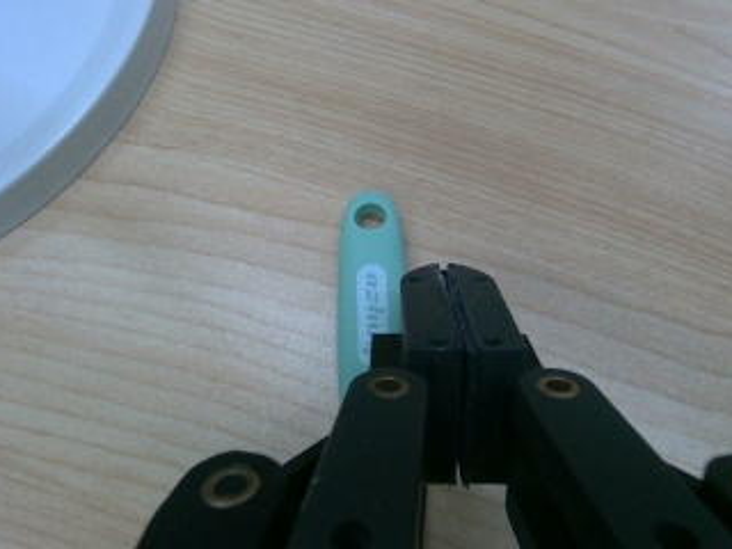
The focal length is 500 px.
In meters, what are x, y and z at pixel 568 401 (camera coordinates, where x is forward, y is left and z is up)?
(0.066, -0.028, -0.017)

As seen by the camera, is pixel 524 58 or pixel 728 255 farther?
pixel 524 58

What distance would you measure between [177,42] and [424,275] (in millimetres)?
121

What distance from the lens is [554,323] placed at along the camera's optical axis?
0.120m

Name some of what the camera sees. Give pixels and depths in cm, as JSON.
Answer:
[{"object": "mint-green handle", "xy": [369, 287], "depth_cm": 11.6}]

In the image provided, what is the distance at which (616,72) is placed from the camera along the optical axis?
0.478 ft

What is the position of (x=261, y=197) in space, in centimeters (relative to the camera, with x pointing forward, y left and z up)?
(13.9, 2.8, 2.1)

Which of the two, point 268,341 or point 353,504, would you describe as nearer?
point 353,504

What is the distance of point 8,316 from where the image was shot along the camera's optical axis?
13.3 cm

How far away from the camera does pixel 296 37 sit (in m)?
0.160

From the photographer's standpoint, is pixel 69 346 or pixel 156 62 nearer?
pixel 69 346

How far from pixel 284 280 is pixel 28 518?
0.250 ft

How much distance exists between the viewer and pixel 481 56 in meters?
0.152

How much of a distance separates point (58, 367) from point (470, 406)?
0.342ft

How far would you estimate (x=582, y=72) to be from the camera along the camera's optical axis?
0.147 metres

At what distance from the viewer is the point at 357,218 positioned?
0.426ft

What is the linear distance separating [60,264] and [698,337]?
0.164m

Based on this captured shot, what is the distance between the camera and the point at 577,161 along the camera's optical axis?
5.33 inches
